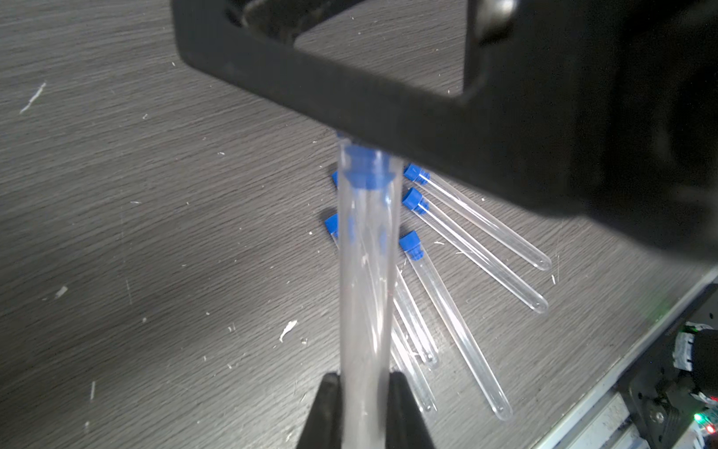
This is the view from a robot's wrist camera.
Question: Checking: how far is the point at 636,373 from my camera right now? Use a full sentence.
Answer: The z-distance from the camera to the point at 636,373 is 28.3 centimeters.

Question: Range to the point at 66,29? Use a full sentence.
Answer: Along the camera's viewing axis, the point at 66,29 is 19.6 centimeters out.

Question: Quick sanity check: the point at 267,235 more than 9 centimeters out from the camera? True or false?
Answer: true

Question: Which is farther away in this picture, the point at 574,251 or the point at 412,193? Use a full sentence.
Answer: Comparing the point at 412,193 and the point at 574,251, the more distant object is the point at 574,251.

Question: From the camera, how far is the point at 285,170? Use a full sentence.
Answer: The point at 285,170 has a depth from the camera of 22.3 centimeters.

